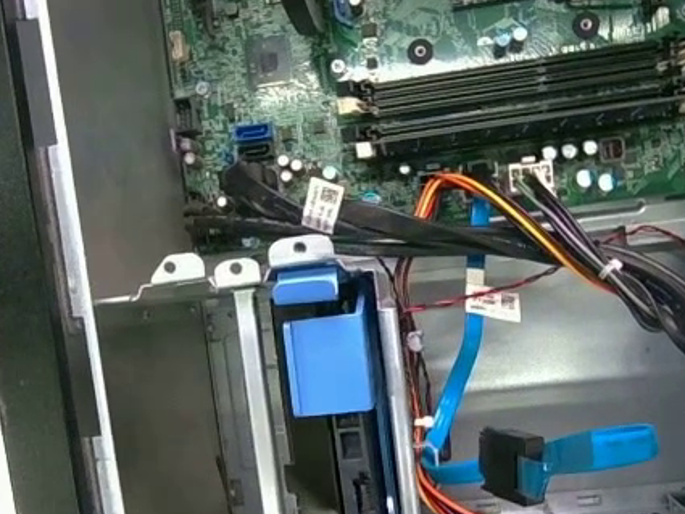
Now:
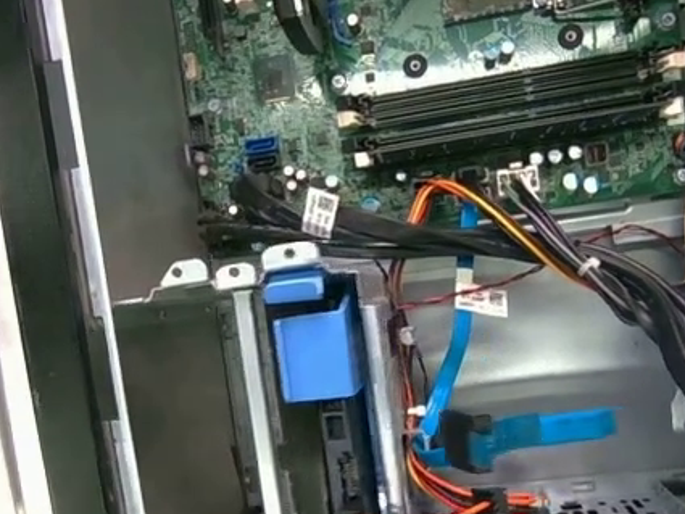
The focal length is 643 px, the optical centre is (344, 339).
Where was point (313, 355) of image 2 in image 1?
[327, 362]
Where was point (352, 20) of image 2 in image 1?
[354, 0]
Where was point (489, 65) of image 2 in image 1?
[499, 52]
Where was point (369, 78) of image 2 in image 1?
[371, 63]
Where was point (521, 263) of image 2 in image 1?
[536, 264]
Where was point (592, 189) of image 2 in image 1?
[606, 187]
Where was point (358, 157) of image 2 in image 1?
[360, 147]
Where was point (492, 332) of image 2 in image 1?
[494, 338]
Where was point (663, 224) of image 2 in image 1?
[678, 226]
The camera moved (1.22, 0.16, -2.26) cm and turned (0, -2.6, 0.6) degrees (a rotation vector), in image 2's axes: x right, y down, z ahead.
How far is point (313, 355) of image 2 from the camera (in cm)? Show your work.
Same point in image 1: (327, 362)
Lens distortion: small
Without the rotation = (327, 362) rotated by (0, 2.6, -0.6) degrees = (356, 362)
Disparity in x = 356 - 313 = 43 px
Pixels from centre = 356 - 344 = 12 px
Depth = (focal length × move right - pixels from centre × move ahead) / disparity = (643 × 1.22 - 12 × (-2.26)) / 43 = (784.46 - (-27.12)) / 43 = 811.58 / 43 = 18.9 cm
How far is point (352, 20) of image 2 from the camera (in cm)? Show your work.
Same point in image 1: (354, 0)
Lens distortion: small
Without the rotation = (354, 0) rotated by (0, 2.6, -0.6) degrees = (380, -1)
Disparity in x = 380 - 352 = 28 px
Pixels from centre = 380 - 344 = 36 px
Depth = (focal length × move right - pixels from centre × move ahead) / disparity = (643 × 1.22 - 36 × (-2.26)) / 28 = (784.46 - (-81.36)) / 28 = 865.82 / 28 = 30.9 cm
